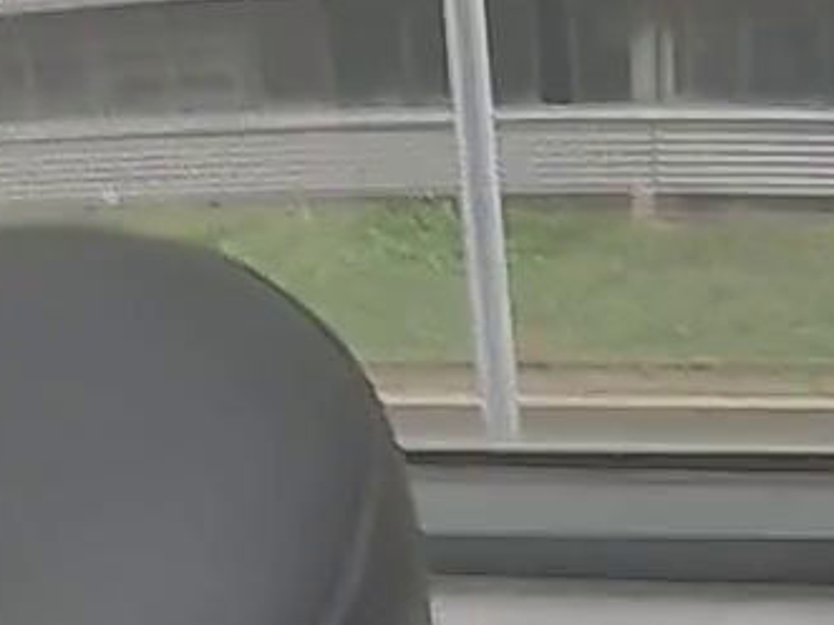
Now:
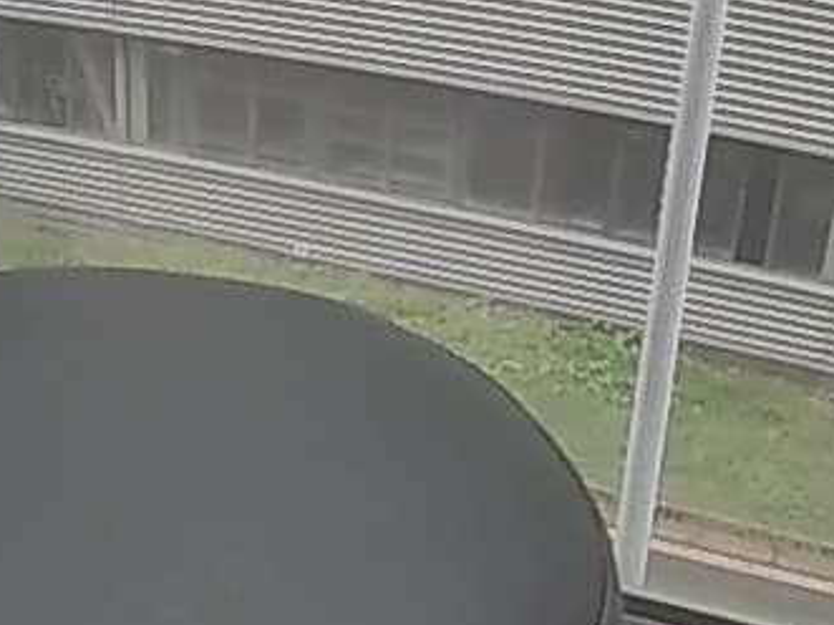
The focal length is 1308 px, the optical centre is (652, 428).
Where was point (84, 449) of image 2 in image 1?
out of view
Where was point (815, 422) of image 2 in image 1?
[645, 250]
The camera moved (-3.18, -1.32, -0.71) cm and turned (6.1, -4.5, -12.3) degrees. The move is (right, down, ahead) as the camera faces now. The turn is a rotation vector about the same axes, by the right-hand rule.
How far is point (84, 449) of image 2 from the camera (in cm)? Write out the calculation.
In image 1: out of view, so can't triangulate
Estimated depth ≈ 33.4 cm
